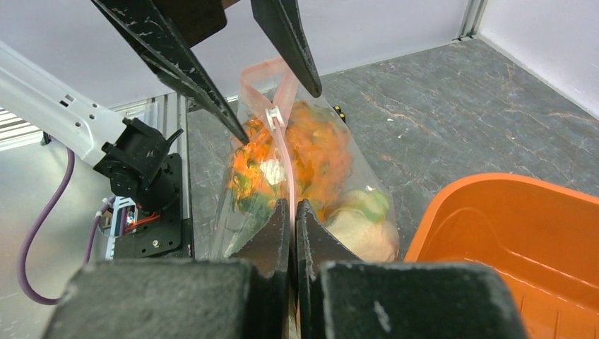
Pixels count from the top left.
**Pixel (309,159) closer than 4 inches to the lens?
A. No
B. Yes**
A.

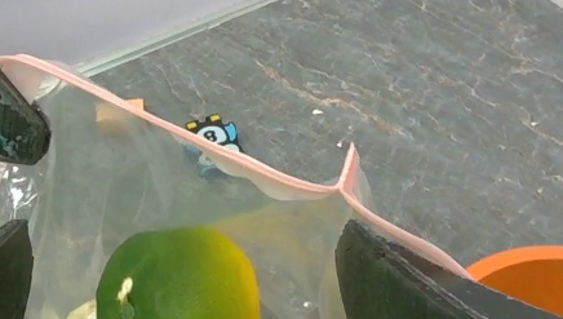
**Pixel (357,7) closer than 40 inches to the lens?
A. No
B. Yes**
B.

